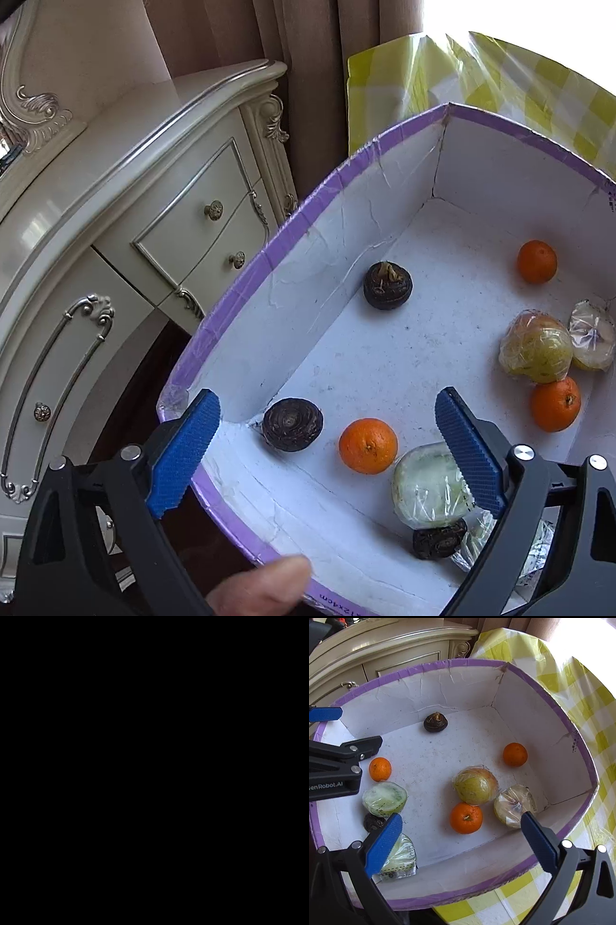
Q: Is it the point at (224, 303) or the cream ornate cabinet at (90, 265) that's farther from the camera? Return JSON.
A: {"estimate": "cream ornate cabinet at (90, 265)"}
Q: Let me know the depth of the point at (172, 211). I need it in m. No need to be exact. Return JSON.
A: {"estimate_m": 0.32}
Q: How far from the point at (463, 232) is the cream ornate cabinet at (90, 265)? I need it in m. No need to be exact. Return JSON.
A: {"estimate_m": 0.40}
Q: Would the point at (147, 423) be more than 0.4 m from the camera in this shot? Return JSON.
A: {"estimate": true}
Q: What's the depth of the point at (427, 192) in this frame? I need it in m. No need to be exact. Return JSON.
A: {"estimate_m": 0.26}
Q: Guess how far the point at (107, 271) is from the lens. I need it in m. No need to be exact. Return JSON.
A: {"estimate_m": 0.29}
